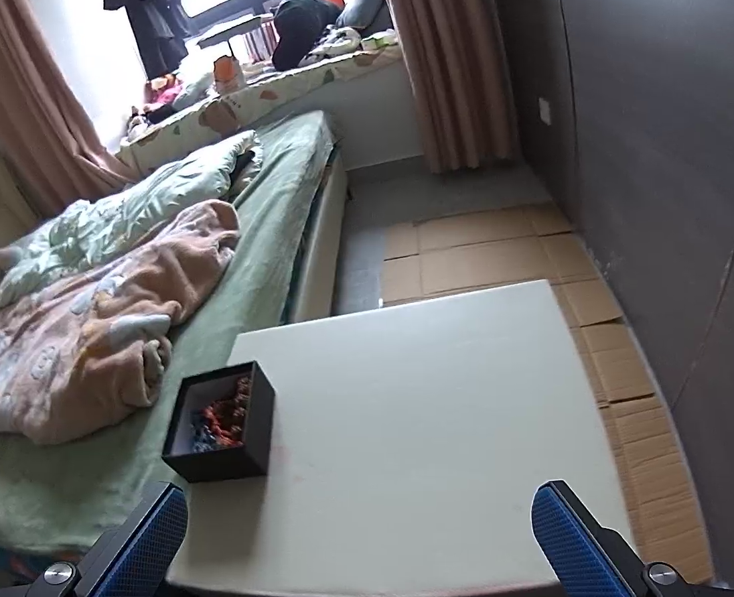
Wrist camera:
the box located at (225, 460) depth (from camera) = 37.0 cm
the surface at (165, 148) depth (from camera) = 184.6 cm
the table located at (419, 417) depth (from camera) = 40.1 cm
